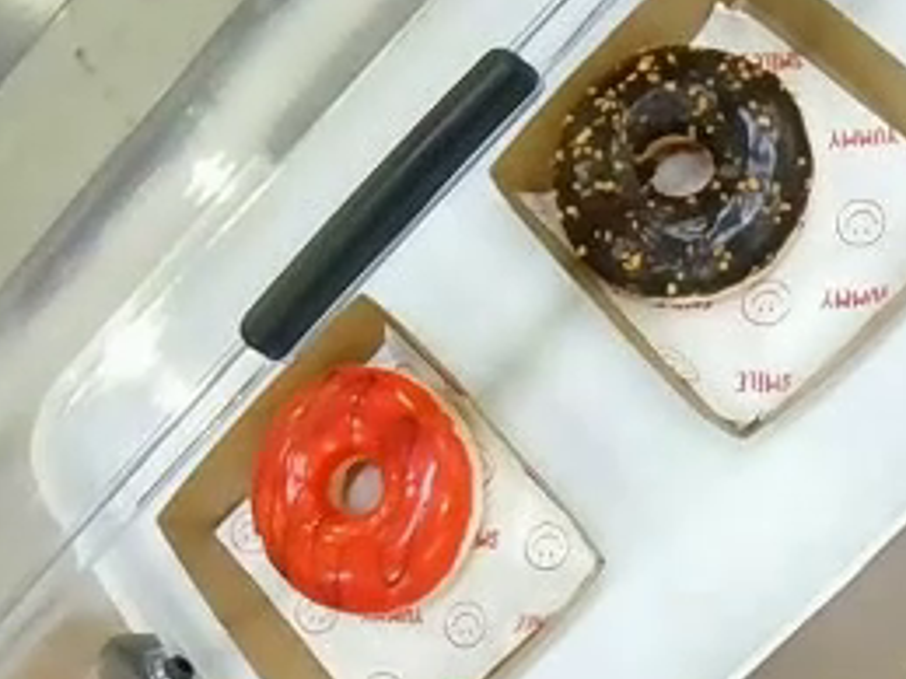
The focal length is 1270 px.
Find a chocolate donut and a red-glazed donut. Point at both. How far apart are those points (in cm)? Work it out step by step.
Chocolate donut: at (669, 103), depth: about 43.9 cm
Red-glazed donut: at (358, 554), depth: about 45.7 cm
Difference across the image: about 19.6 cm
Depth difference = 45.7 - 43.9 = 1.8 cm
Straight-line distance = sqrt(difference across the image^2 + depth difference^2) = sqrt(19.6^2 + 1.8^2) = 19.7 cm
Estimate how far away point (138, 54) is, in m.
1.698
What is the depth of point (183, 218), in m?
0.329
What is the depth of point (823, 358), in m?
0.429
